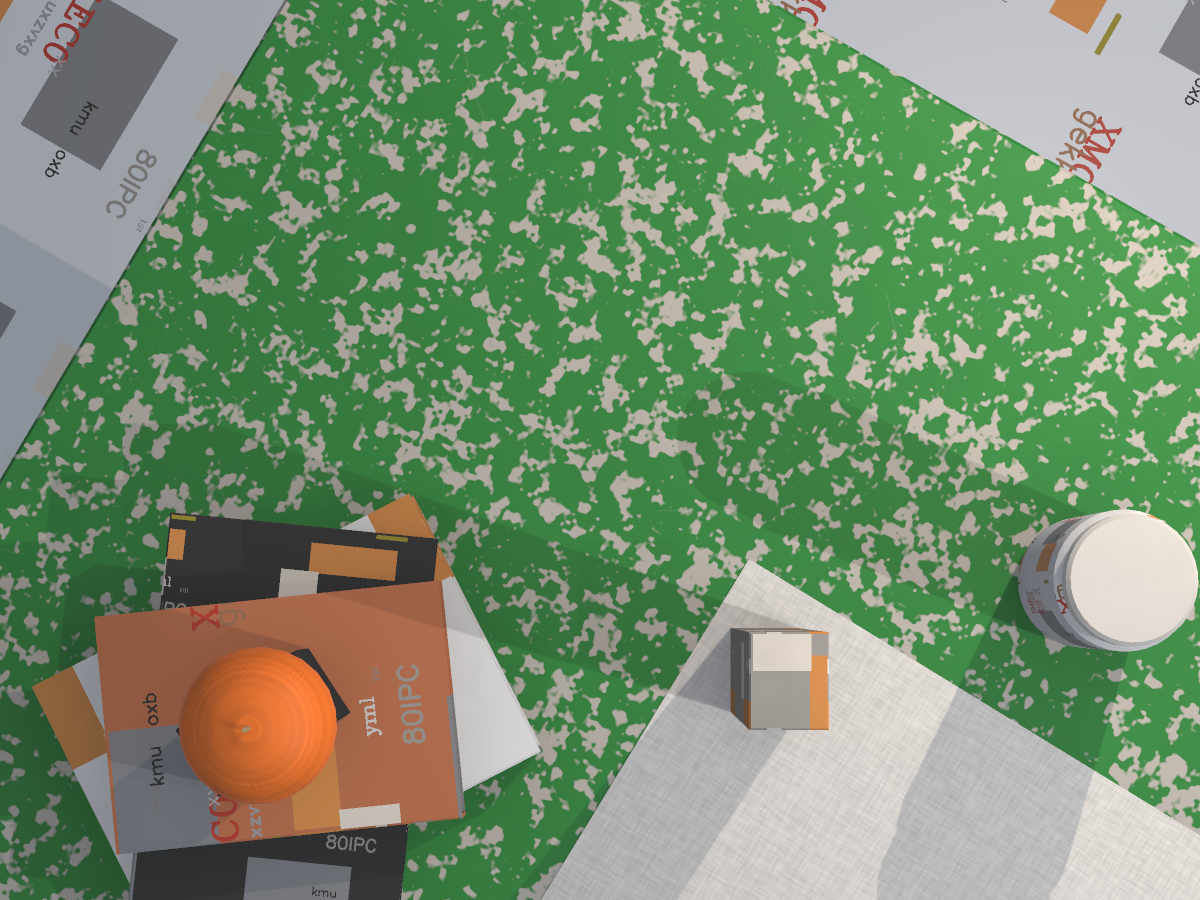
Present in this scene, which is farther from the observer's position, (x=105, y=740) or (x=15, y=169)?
(x=15, y=169)

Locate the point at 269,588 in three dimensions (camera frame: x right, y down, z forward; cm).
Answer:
(-16.9, 7.1, 131.3)

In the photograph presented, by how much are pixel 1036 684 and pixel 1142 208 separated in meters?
0.780

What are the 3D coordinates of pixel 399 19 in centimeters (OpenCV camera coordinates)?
(-10.7, -23.0, 137.2)

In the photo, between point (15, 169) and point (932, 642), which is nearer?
point (932, 642)

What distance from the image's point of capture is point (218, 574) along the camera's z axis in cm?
131.4

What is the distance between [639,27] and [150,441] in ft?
1.118

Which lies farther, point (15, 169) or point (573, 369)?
point (15, 169)

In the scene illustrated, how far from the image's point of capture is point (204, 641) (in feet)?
4.223

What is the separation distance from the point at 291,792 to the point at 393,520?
188mm

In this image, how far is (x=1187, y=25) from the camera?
2042 millimetres

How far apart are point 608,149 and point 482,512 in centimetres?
20.4

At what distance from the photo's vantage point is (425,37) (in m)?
1.371

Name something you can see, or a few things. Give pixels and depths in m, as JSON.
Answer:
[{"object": "book", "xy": [374, 743], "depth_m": 1.284}, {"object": "box", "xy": [780, 678], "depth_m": 1.158}]

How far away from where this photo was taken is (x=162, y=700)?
1286 mm

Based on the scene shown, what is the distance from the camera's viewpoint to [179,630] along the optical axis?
128.8 cm

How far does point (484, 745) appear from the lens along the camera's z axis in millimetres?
1318

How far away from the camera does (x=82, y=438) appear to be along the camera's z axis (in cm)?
136.0
